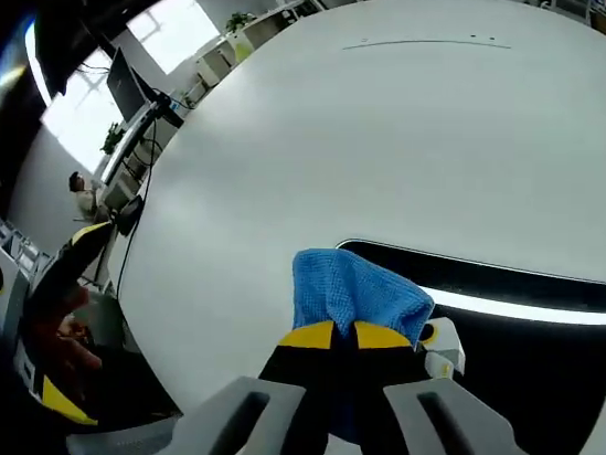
Operator: What depth does the camera see the spot at 270,49 at, in cm? No need to be exact. Digits only.
Robot: 58
Operator: please estimate depth for the spot at 205,225
(in cm) No need to be exact. Digits only.
Robot: 25
Operator: At what distance from the camera does the spot at 310,33 appear, in cm? No need to be exact. Digits only.
Robot: 50
Operator: Where along the depth axis is the spot at 503,76, counting from the camera, in cm? No need to be exact. Digits only.
Robot: 16
Operator: Tell me: the spot at 323,177 or the spot at 267,126, which is nearer the camera?
Robot: spot at 323,177
Operator: Looking at this photo, what's the depth of the spot at 298,46, in cm? No need to be exact. Digits only.
Robot: 46
Operator: How far is the spot at 205,225 from the spot at 267,126, in cm? No need to be exact. Digits only.
Robot: 15
